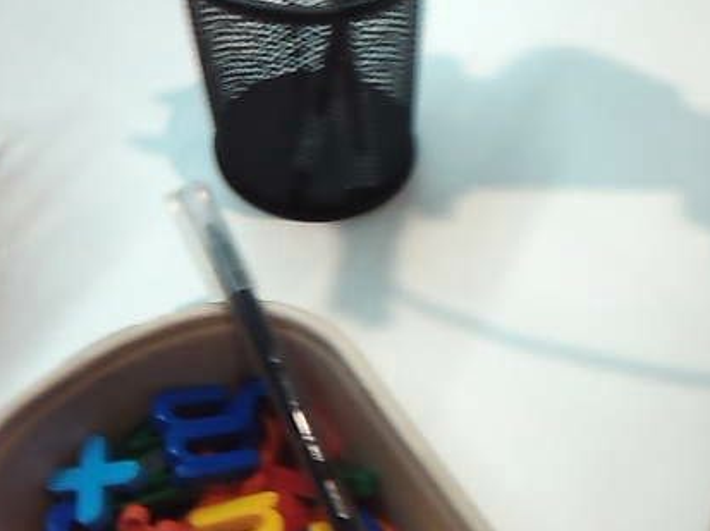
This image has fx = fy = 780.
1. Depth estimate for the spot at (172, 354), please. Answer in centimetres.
About 23 cm from the camera.
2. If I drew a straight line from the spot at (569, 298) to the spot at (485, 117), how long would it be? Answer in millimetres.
Straight line: 98 mm.
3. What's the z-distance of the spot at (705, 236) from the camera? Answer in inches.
12 in.
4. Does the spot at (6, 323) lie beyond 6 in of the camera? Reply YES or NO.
YES
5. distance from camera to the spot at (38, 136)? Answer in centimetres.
Depth: 33 cm.
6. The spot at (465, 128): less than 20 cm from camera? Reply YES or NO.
NO
